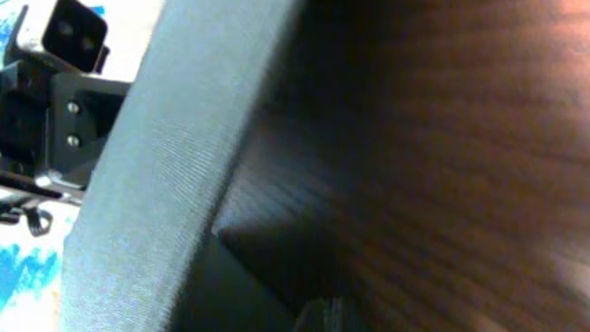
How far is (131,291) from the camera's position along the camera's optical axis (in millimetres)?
90

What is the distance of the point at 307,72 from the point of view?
145 millimetres

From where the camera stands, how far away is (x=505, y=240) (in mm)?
80

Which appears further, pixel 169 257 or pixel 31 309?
pixel 31 309

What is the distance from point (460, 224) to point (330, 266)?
0.203ft

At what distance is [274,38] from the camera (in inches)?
2.94

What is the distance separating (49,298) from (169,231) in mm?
1239

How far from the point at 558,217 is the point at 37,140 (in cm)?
27.1

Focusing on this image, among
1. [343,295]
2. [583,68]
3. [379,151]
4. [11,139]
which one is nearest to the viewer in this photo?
[583,68]

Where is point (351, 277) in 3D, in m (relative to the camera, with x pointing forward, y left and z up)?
(0.133, -0.017, -0.033)

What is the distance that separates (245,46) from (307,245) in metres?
0.089

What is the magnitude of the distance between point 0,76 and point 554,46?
10.96 inches

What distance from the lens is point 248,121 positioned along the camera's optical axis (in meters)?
0.073

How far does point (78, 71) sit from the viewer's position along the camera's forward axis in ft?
1.004

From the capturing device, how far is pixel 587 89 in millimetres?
63

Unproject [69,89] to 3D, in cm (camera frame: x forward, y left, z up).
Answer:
(26.7, 12.9, 4.4)

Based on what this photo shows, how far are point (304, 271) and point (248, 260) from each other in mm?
65

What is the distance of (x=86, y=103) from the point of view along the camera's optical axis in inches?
10.73

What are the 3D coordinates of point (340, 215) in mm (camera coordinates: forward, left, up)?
(135, -14, -15)

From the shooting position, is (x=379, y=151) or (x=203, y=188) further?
(x=379, y=151)

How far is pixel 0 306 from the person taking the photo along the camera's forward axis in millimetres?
1102

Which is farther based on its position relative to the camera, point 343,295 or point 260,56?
point 343,295

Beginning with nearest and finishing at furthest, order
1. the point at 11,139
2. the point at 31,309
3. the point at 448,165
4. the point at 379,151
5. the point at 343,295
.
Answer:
the point at 448,165 → the point at 379,151 → the point at 343,295 → the point at 11,139 → the point at 31,309
